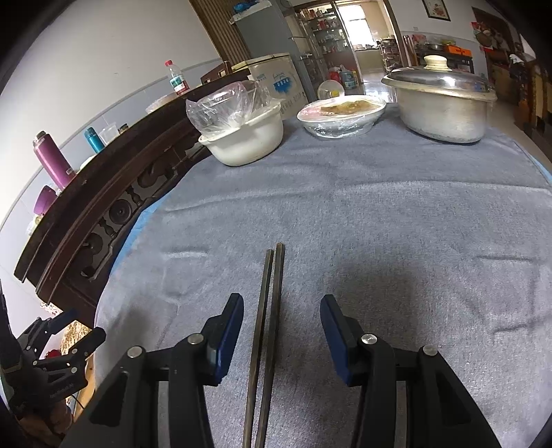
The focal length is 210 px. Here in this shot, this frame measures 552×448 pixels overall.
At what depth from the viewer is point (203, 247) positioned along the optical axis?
26.5 centimetres

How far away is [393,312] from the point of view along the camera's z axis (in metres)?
0.135

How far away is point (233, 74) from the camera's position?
23.00 inches

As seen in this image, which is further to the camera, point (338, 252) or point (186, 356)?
point (338, 252)

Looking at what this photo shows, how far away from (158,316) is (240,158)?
0.991 ft

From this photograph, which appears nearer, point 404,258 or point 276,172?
point 404,258

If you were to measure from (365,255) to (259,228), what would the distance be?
0.411 feet

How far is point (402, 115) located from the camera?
28.3cm

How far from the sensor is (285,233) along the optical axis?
0.228 meters

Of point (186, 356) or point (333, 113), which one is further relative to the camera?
point (333, 113)

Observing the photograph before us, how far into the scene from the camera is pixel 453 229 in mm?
152

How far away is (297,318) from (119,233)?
1.476 ft

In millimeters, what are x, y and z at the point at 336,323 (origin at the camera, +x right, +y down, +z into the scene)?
(25, 35, 86)

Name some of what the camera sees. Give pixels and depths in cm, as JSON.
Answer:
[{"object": "covered bowl", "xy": [245, 138], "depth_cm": 33.6}, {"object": "grey cloth", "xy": [380, 224], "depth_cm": 19.0}]

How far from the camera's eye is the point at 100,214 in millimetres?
333

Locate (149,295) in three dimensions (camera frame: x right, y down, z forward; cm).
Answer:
(-17.8, 7.2, 24.5)

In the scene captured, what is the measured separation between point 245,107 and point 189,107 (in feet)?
0.476

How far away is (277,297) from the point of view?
7.07 inches
